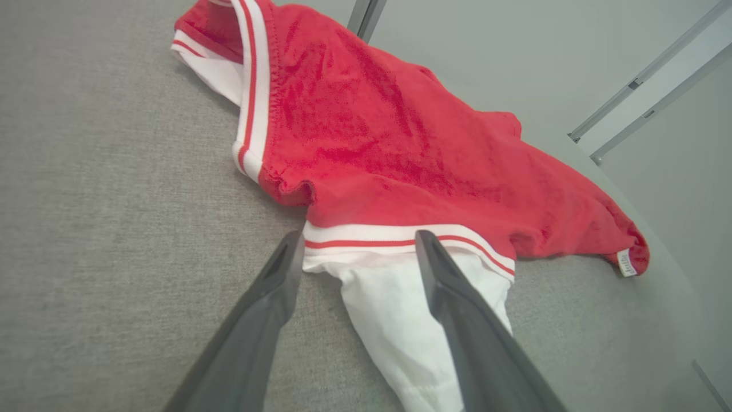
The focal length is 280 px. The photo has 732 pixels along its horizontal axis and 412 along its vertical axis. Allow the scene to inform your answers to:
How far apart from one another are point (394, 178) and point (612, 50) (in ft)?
3.447

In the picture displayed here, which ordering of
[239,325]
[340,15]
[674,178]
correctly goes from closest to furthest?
1. [239,325]
2. [340,15]
3. [674,178]

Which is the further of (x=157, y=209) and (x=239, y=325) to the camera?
(x=157, y=209)

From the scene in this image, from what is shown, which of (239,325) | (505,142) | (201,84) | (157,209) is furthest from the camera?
(505,142)

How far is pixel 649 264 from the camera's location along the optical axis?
321mm

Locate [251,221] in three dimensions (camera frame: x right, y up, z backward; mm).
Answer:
(-56, -11, -142)

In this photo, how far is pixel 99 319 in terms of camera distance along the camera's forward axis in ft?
0.320

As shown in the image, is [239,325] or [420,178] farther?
[420,178]

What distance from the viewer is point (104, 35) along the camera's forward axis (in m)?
0.182

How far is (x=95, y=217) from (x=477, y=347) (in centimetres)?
15.0

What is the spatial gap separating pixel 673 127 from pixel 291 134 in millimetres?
1241

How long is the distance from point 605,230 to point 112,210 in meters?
0.367

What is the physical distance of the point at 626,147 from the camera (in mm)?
974

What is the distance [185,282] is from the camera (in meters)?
0.115

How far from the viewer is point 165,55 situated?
0.190m

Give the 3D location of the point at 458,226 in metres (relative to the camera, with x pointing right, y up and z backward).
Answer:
(0.059, -0.016, -0.174)

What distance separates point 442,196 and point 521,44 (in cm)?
78.0

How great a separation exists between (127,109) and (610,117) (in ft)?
4.485

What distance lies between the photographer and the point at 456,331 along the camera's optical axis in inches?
2.62

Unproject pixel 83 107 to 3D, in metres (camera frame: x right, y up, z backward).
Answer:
(-0.147, 0.049, -0.141)

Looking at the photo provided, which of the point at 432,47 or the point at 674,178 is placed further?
the point at 674,178

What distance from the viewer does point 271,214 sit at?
5.86 inches

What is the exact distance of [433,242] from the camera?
9.3cm
